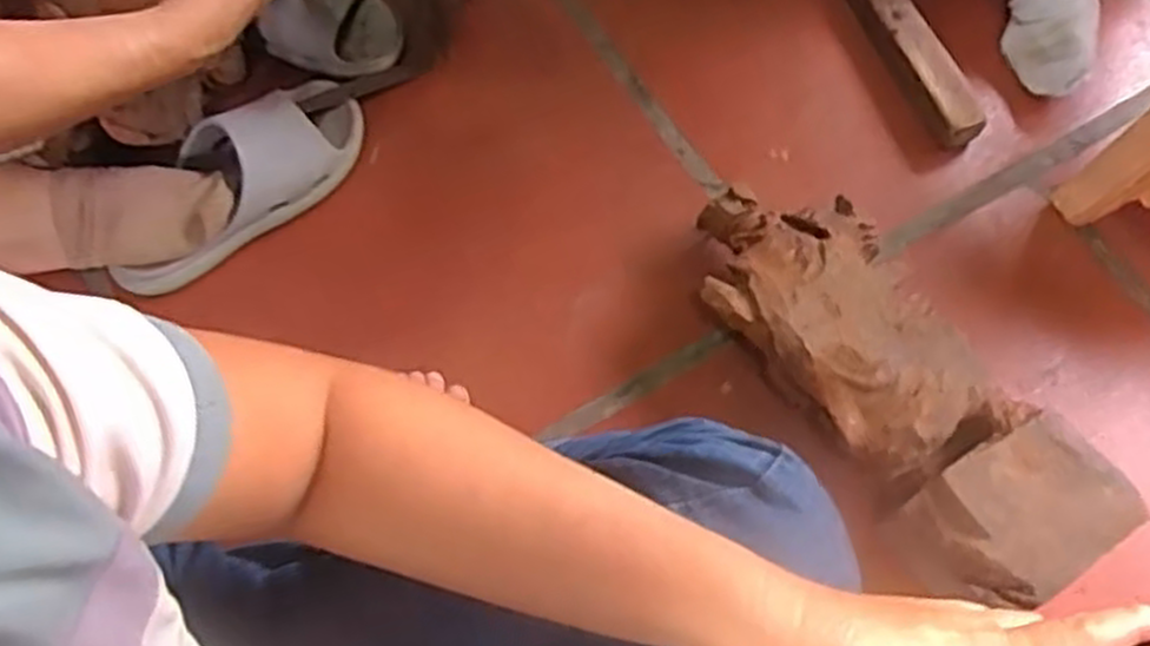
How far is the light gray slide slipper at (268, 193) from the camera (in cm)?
79.4
